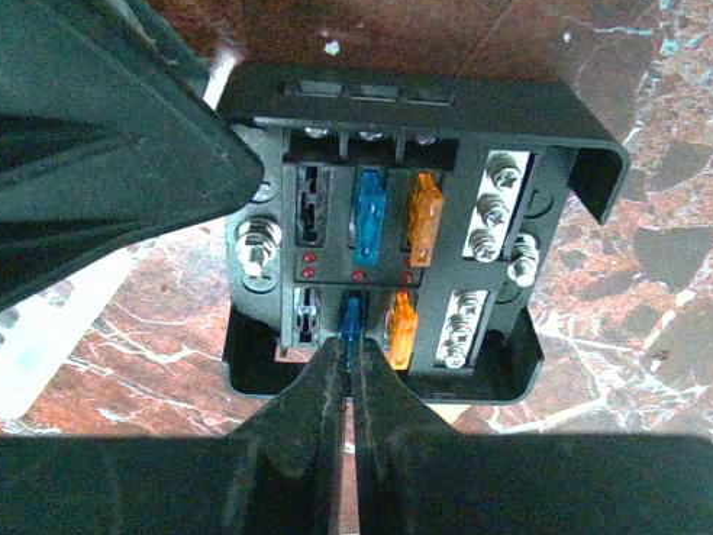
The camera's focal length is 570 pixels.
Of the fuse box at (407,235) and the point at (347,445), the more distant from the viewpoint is the fuse box at (407,235).
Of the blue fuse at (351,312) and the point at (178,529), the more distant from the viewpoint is the blue fuse at (351,312).
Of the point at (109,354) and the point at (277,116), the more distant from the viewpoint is the point at (109,354).
